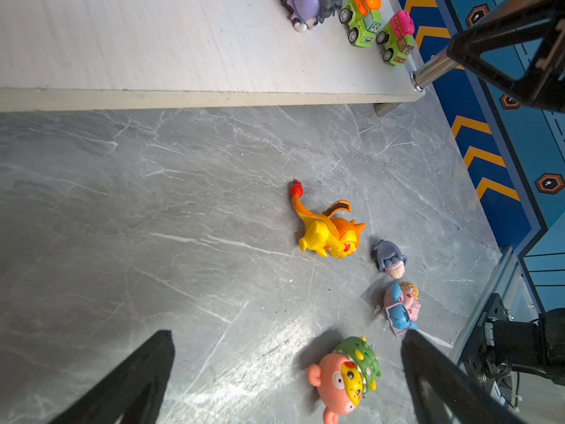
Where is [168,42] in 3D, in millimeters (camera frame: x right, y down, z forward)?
(-69, -97, 145)

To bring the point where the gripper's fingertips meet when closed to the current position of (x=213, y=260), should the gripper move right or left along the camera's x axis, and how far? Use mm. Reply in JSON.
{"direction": "left", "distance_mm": 58}

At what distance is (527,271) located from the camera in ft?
1.92

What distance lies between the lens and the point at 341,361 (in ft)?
0.67

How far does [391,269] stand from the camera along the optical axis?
28.5 cm

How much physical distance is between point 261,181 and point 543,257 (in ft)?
2.42

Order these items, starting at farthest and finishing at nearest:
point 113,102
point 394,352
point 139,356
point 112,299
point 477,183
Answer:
point 477,183, point 394,352, point 112,299, point 113,102, point 139,356

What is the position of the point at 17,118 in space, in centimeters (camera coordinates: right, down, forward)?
(-16.4, -5.4, 15.0)

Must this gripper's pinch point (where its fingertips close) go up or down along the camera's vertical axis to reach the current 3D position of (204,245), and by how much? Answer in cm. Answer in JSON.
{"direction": "up", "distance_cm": 2.4}

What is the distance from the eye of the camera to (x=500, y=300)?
0.46 metres

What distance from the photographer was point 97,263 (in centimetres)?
15.5

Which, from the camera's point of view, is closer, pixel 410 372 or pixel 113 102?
pixel 410 372

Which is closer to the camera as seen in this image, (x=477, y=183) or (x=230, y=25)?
(x=230, y=25)

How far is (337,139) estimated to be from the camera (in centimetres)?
31.5

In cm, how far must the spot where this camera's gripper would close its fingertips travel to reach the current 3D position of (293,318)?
13.1

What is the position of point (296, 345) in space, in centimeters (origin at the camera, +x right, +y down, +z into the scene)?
(1.2, 11.2, 21.5)

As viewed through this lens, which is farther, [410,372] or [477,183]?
[477,183]

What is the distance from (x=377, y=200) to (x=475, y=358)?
285 millimetres

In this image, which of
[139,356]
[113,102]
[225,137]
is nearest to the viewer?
[139,356]

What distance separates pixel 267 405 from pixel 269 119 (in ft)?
0.81

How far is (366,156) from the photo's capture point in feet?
1.12

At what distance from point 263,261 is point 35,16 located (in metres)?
0.19

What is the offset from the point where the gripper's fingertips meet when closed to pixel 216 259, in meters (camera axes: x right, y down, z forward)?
(-0.056, -0.013, 0.099)

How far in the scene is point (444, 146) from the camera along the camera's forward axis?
1.674 ft

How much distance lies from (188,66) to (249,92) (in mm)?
41

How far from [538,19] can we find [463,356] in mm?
395

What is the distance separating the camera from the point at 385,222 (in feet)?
1.08
